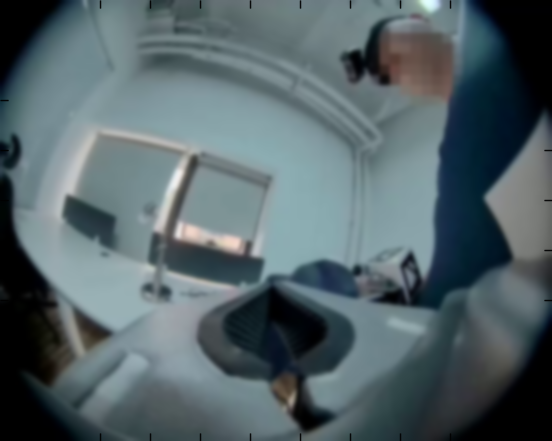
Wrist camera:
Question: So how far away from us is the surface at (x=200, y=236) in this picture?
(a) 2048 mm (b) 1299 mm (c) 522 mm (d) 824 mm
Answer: (b)

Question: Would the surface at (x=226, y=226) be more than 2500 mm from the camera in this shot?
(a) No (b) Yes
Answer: (a)

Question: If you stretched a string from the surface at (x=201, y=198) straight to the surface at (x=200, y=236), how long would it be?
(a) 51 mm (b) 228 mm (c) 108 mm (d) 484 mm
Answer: (d)

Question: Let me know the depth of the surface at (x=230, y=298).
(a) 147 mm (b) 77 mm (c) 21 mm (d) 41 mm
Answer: (b)

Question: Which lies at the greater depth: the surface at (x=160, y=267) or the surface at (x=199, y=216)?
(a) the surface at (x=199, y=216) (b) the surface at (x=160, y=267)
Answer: (a)

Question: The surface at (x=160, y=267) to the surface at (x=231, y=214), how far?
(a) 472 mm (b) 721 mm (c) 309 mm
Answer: (b)

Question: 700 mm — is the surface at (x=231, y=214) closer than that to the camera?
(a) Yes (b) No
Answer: (b)

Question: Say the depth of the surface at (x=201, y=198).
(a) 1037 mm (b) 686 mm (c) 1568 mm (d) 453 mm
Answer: (a)

